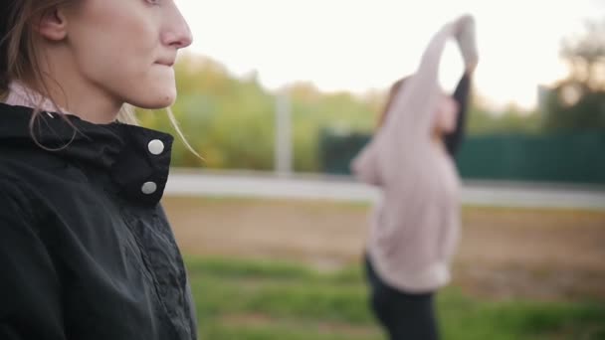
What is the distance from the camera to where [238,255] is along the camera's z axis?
9.00 meters

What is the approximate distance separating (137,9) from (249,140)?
792 inches

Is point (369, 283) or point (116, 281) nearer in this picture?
point (116, 281)

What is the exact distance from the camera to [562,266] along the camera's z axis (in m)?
8.84

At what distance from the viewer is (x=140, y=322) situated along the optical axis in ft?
3.61

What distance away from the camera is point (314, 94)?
71.7ft

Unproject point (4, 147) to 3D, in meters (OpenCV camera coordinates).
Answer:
(-0.47, -0.04, 1.08)

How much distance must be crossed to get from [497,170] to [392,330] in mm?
15961

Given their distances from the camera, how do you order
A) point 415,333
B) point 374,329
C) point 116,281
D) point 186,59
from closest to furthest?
point 116,281
point 415,333
point 374,329
point 186,59

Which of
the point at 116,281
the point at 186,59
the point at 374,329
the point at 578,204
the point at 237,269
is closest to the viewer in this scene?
the point at 116,281

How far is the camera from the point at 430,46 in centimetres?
330

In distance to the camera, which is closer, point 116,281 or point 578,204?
point 116,281

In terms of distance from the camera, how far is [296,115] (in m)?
22.2

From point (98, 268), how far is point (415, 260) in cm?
263

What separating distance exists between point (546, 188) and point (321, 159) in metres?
6.75

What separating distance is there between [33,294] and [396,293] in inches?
106

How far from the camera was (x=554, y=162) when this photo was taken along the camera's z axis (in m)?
17.9

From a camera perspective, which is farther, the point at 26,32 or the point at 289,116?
the point at 289,116

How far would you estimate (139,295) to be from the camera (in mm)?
1129

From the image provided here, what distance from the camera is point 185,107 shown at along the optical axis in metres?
18.9

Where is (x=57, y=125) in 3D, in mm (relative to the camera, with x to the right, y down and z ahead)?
(-398, -72, 1114)

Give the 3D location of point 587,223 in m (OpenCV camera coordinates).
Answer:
(5.31, 0.99, 12.81)

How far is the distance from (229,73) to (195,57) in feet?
4.77
